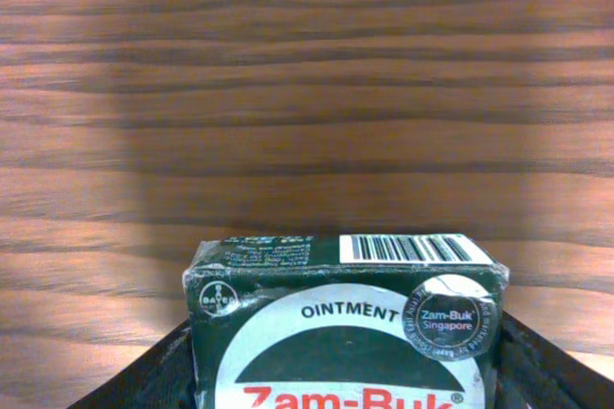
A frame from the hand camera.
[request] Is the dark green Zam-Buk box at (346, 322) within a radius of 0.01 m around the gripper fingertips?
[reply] no
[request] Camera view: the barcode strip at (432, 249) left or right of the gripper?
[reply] right
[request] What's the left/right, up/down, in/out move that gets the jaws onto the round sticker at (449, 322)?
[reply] right: 0.022 m, up: 0.023 m, back: 0.019 m
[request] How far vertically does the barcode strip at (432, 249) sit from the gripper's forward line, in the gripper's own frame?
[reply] up: 0.030 m
